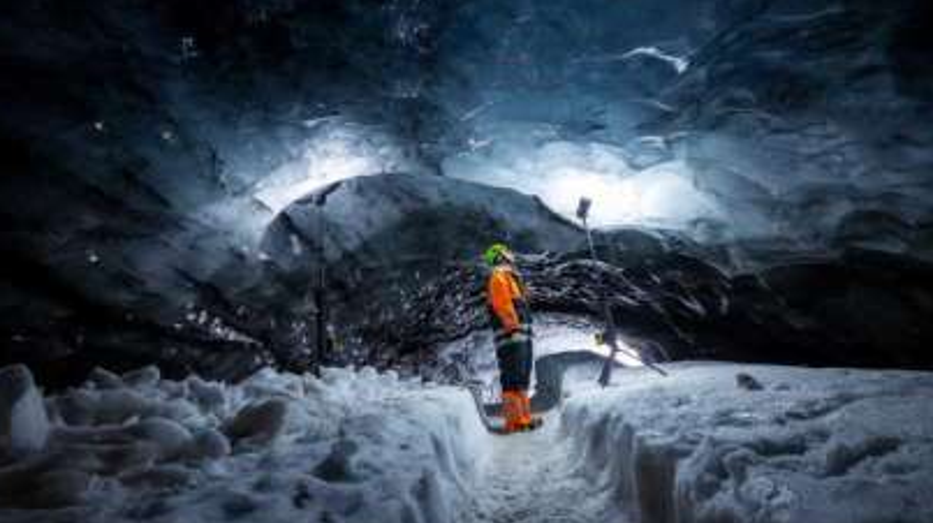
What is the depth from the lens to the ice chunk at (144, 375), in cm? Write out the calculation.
Edges: (123, 376), (161, 375)
True size parallel to the image plane ≈ 26.0 cm
Size in pixels = √((161 - 123)² + (376 - 375)²) = 38 px
Focal length ≈ 510 px
Depth = focal length × true size / size in pixels = 510 × 26.0 / 38 = 348.9 cm
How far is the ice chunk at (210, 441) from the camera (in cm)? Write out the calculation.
Edges: (187, 449), (231, 449)
True size parallel to the image plane ≈ 20.4 cm
Size in pixels = 231 - 187 = 44 px
Depth = focal length × true size / size in pixels = 510 × 20.4 / 44 = 236.5 cm
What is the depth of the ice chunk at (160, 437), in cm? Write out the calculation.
Edges: (135, 434), (193, 434)
True size parallel to the image plane ≈ 26.7 cm
Size in pixels = 193 - 135 = 58 px
Depth = focal length × true size / size in pixels = 510 × 26.7 / 58 = 234.8 cm
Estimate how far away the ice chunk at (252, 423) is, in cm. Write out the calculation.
Edges: (224, 431), (288, 411)
True size parallel to the image plane ≈ 37.4 cm
Size in pixels = √((288 - 224)² + (431 - 411)²) = 67 px
Depth = focal length × true size / size in pixels = 510 × 37.4 / 67 = 284.7 cm
